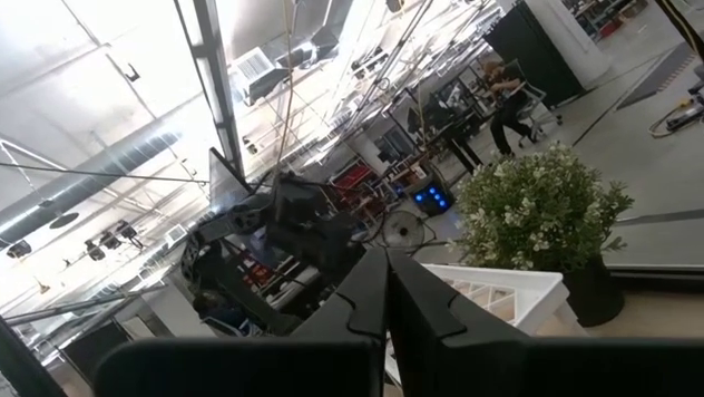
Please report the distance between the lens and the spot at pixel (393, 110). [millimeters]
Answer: Around 4314 mm.
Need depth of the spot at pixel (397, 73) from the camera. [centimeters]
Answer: Around 430.2 cm.
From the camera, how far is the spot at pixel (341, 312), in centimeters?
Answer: Around 6.6 cm.
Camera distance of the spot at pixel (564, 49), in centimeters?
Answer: Around 442.6 cm.
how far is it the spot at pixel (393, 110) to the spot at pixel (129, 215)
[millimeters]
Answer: Around 3251 mm.
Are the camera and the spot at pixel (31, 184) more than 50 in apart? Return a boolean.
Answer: True
